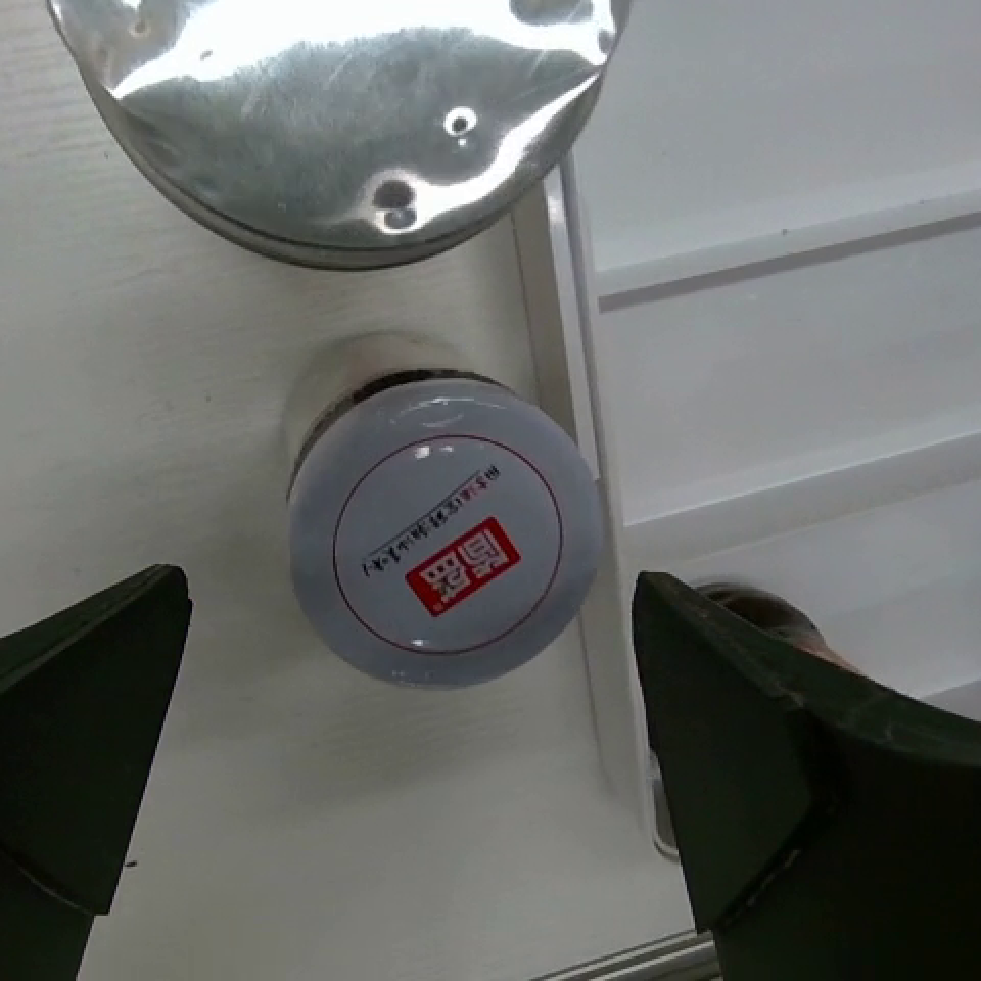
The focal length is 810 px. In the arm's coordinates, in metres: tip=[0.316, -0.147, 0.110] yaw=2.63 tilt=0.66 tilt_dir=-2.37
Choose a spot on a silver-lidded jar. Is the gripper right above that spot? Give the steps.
Silver-lidded jar: at (338, 133)
Where the gripper would land: (403, 584)
Error right in the image ≈ -0.014 m
Error up in the image ≈ 0.069 m
Image right, in the arm's axes = (cos(yaw), sin(yaw)) = (cos(2.63), sin(2.63)) = (-0.872, 0.490)
Image up, in the arm's axes = (-sin(yaw), cos(yaw)) = (-0.490, -0.872)
Move = error right × image right + error up × image up = -0.014 × (-0.872, 0.490) + 0.069 × (-0.490, -0.872) = (-0.022, -0.067) m
Goal = tip + move = (0.316, -0.147) + (-0.022, -0.067) = (0.294, -0.214) m
Distance to move = √((-0.022)² + (-0.067)²) = 0.071 m
Lined up (within 0.02 m)? 0.071 ≥ 0.02, so no
